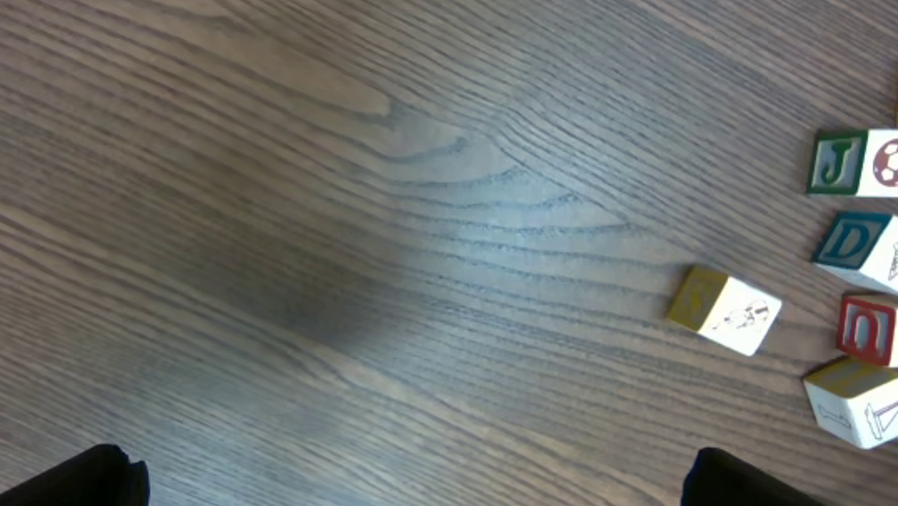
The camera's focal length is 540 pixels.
**Pulling a string tight with the red-faced cube at column 882, row 324 as the anchor and the animal cube at column 721, row 308 as the far end, which way does it stretch in the image, left or right? Return JSON.**
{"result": "left"}

**Looking through the camera, which side of the animal cube at column 721, row 308 does the red-faced cube at column 882, row 324 not sit on, left or right? Return JSON.**
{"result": "left"}

